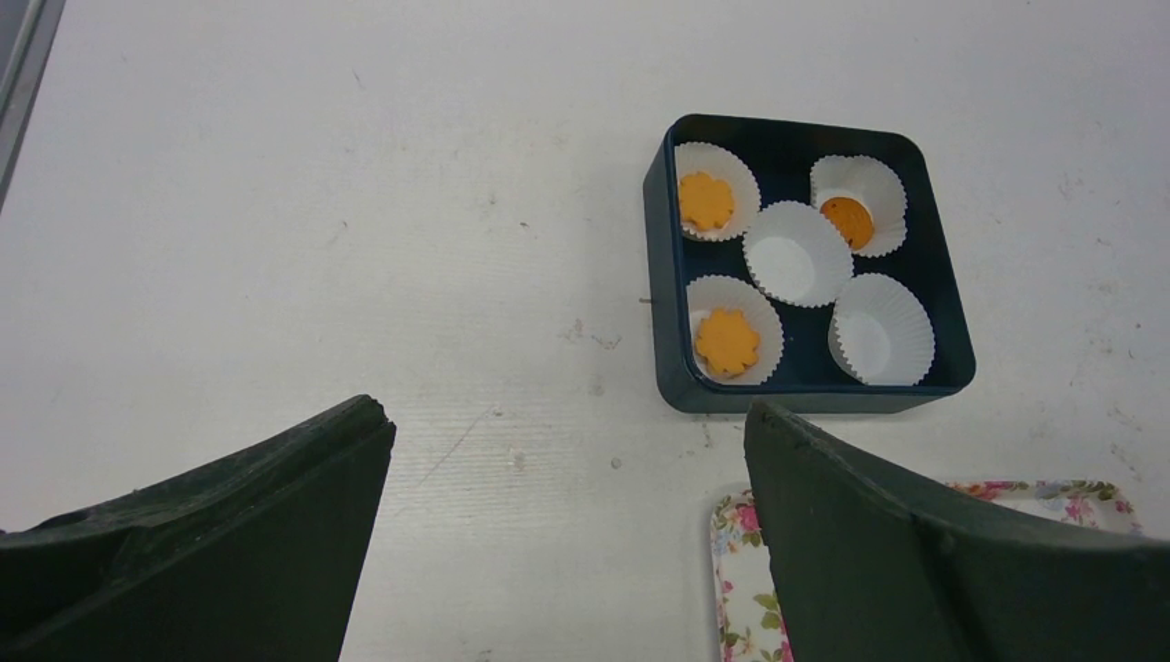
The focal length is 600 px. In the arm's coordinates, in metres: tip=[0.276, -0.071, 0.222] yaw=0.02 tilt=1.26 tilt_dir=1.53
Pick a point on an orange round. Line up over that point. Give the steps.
Orange round: at (842, 210)
Spot straight below the gripper: (509, 497)
Offset right in the image ≈ 0.233 m
Offset up in the image ≈ 0.210 m
Image right, in the arm's axes = (cos(yaw), sin(yaw)) = (cos(0.02), sin(0.02)) = (1.000, 0.020)
Image up, in the arm's axes = (-sin(yaw), cos(yaw)) = (-0.020, 1.000)
Move = offset right × image right + offset up × image up = 0.233 × (1.000, 0.020) + 0.210 × (-0.020, 1.000) = (0.229, 0.215) m
Goal = tip + move = (0.276, -0.071) + (0.229, 0.215) = (0.505, 0.144) m
Distance to move = √(0.229² + 0.215²) = 0.314 m
Lined up already (within 0.02 m)? 0.314 ≥ 0.02, so no
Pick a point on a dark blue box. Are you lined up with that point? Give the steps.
Dark blue box: at (777, 148)
Spot straight below the gripper: (509, 497)
Offset right in the image ≈ 0.174 m
Offset up in the image ≈ 0.241 m
Image right, in the arm's axes = (cos(yaw), sin(yaw)) = (cos(0.02), sin(0.02)) = (1.000, 0.020)
Image up, in the arm's axes = (-sin(yaw), cos(yaw)) = (-0.020, 1.000)
Move = offset right × image right + offset up × image up = 0.174 × (1.000, 0.020) + 0.241 × (-0.020, 1.000) = (0.169, 0.244) m
Goal = tip + move = (0.276, -0.071) + (0.169, 0.244) = (0.445, 0.173) m
Distance to move = √(0.169² + 0.244²) = 0.297 m
Lined up (within 0.02 m)? 0.297 ≥ 0.02, so no
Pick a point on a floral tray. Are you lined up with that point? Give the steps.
Floral tray: at (1078, 502)
Spot straight below the gripper: (509, 497)
Offset right in the image ≈ 0.382 m
Offset up in the image ≈ 0.004 m
Image right, in the arm's axes = (cos(yaw), sin(yaw)) = (cos(0.02), sin(0.02)) = (1.000, 0.020)
Image up, in the arm's axes = (-sin(yaw), cos(yaw)) = (-0.020, 1.000)
Move = offset right × image right + offset up × image up = 0.382 × (1.000, 0.020) + 0.004 × (-0.020, 1.000) = (0.382, 0.012) m
Goal = tip + move = (0.276, -0.071) + (0.382, 0.012) = (0.658, -0.059) m
Distance to move = √(0.382² + 0.012²) = 0.382 m
Lined up (within 0.02 m)? 0.382 ≥ 0.02, so no
